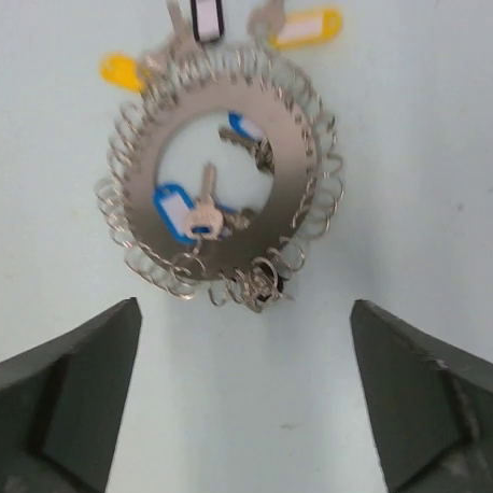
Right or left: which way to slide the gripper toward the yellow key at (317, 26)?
Right.
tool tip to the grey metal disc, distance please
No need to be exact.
The fingertips are 17 cm from the grey metal disc.
